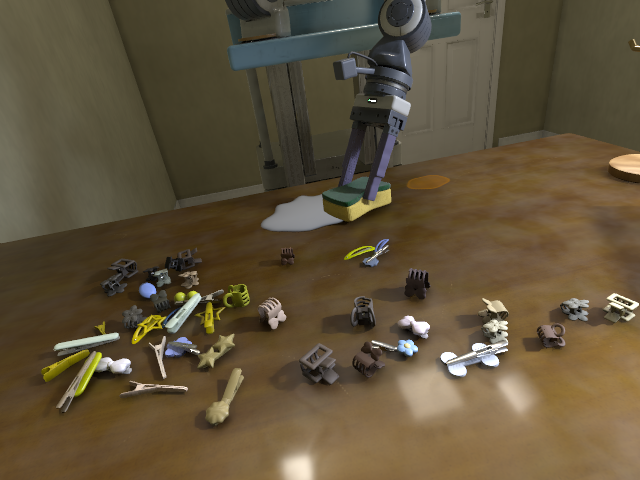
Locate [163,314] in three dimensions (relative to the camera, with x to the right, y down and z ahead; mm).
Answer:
(-177, 84, 427)

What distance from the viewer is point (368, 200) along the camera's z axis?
576 mm

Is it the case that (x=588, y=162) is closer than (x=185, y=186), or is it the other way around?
(x=588, y=162)

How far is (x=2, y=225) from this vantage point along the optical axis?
92.9 cm

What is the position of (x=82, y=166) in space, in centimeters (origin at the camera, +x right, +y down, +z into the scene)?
(-88.5, -27.4, 140.5)

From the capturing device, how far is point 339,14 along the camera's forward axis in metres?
0.970

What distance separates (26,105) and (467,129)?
2708 millimetres

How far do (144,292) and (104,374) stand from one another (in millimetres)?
118

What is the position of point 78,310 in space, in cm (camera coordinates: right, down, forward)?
(-29.3, 8.5, 45.7)

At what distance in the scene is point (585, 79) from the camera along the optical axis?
2552mm

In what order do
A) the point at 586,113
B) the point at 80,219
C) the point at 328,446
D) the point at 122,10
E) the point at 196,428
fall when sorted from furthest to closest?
the point at 586,113 > the point at 122,10 > the point at 80,219 > the point at 196,428 > the point at 328,446

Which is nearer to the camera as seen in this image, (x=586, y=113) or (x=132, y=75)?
(x=132, y=75)

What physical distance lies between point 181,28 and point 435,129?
1847 millimetres

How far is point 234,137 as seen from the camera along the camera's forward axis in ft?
8.496

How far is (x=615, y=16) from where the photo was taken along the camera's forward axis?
2.265 meters

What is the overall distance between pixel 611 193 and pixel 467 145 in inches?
102.85

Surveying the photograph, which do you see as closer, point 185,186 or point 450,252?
point 450,252

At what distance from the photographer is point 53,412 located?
326mm

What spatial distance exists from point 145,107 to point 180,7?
62.6cm

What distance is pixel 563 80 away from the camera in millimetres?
2730

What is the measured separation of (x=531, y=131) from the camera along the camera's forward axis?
9.864ft

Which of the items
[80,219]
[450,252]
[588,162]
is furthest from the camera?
[80,219]

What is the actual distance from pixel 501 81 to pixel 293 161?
7.614 feet
